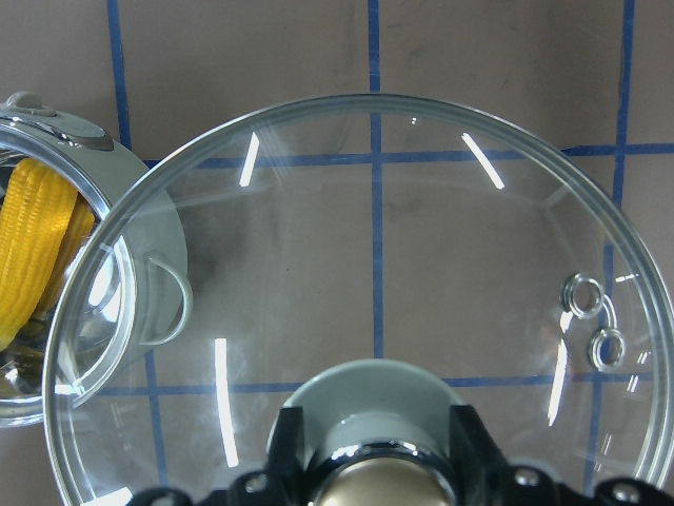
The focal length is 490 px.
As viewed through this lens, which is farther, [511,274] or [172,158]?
[511,274]

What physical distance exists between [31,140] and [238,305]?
0.218 metres

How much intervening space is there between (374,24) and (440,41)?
0.064 metres

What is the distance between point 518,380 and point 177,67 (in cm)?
46.6

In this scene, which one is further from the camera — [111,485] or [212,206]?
[212,206]

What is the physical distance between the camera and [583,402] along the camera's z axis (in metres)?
0.485

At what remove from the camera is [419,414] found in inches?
5.76

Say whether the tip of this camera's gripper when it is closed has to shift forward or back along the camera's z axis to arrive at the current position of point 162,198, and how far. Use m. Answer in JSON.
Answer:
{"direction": "forward", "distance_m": 0.024}

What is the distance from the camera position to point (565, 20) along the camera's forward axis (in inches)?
17.66

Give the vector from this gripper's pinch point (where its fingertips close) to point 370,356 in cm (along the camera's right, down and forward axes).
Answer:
(1.7, 5.3, 35.3)

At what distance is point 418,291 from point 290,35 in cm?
27.8

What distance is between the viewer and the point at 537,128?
46.8 cm

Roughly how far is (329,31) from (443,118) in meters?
0.318

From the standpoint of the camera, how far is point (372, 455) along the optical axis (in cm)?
12.8

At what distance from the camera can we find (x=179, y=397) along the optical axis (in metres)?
0.429

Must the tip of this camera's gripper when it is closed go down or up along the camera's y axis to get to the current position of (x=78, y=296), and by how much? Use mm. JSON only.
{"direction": "up", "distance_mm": 42}

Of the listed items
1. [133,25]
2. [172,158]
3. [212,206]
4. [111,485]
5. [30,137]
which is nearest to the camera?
[172,158]

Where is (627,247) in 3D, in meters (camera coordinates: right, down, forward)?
(0.105, -0.001, 0.180)

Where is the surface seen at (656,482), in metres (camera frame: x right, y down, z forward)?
(0.119, 0.089, 0.184)

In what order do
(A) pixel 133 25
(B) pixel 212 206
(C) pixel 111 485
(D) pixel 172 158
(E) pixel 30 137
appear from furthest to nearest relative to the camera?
(A) pixel 133 25
(B) pixel 212 206
(E) pixel 30 137
(C) pixel 111 485
(D) pixel 172 158

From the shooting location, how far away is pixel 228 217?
448mm

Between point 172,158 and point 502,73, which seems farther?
point 502,73

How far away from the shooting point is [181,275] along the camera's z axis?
0.364 m

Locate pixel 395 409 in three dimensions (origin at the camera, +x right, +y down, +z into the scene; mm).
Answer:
(16, 48, 147)

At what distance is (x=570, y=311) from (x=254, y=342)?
12.13 inches

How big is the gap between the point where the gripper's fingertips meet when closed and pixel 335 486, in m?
0.037

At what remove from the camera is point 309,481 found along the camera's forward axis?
0.432 feet
